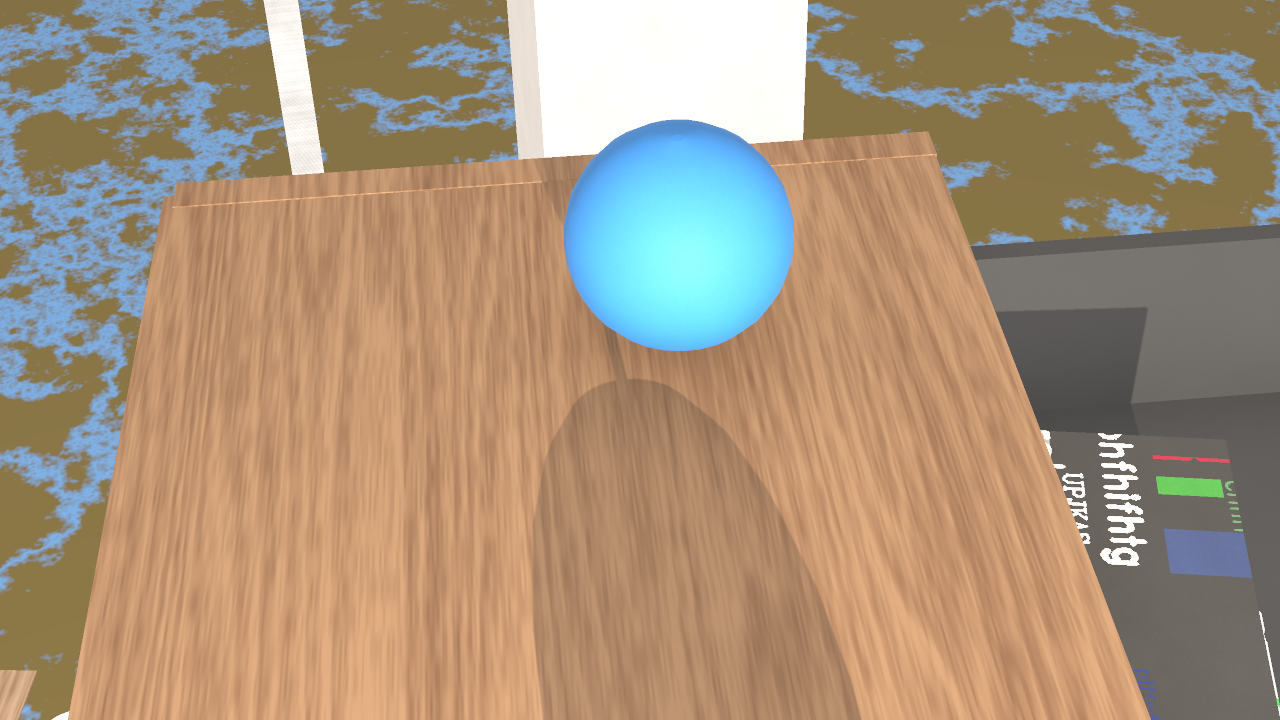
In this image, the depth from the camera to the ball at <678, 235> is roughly 52.0 cm.
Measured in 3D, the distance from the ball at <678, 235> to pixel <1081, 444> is 14.5 cm.
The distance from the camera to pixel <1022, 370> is 68.5 cm.
